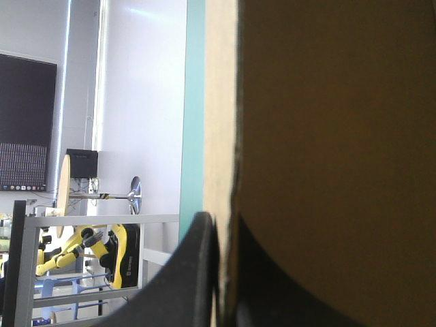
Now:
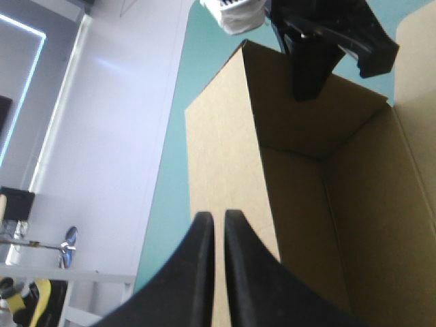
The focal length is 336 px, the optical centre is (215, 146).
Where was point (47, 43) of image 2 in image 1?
[75, 1]
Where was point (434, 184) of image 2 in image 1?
out of view
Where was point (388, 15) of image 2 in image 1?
out of view
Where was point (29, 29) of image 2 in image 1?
out of view
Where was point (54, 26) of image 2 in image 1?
out of view
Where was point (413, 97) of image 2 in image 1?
out of view
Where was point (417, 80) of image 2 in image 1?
out of view
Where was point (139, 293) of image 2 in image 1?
on the gripper
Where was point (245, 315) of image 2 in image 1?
on the gripper
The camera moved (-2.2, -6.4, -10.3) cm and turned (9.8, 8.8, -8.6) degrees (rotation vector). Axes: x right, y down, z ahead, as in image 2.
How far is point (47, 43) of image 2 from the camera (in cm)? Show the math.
Match in image 1: (75, 1)
Lens distortion: small
Corrected for the turn = (75, 1) rotated by (-9.8, -8.8, 8.6) degrees = (41, 34)
Disparity in y = 34 − 43 = -9 px, too small to triangulate
Depth by eye ≈ 418.4 cm
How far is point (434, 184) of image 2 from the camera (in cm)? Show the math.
Match in image 1: out of view, so can't triangulate
Depth by eye ≈ 28.8 cm
